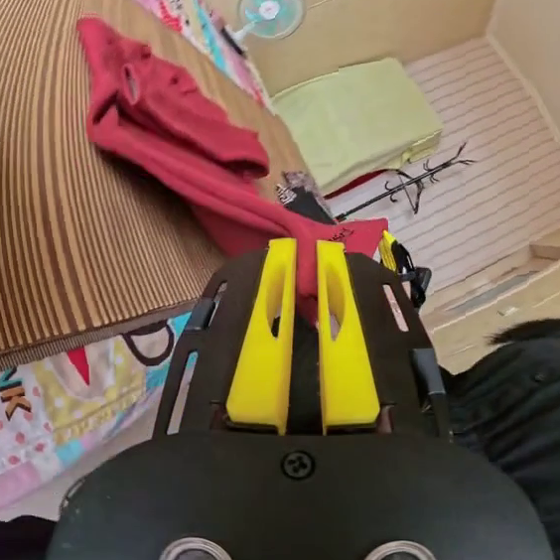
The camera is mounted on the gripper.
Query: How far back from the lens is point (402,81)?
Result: about 215.3 centimeters
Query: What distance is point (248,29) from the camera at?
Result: about 127.1 centimeters
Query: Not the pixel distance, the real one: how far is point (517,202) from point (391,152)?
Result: about 156.3 centimeters
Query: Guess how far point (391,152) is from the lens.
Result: about 235.3 centimeters
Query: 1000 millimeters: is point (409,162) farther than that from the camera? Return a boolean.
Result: true
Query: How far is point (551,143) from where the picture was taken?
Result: about 194.4 centimeters
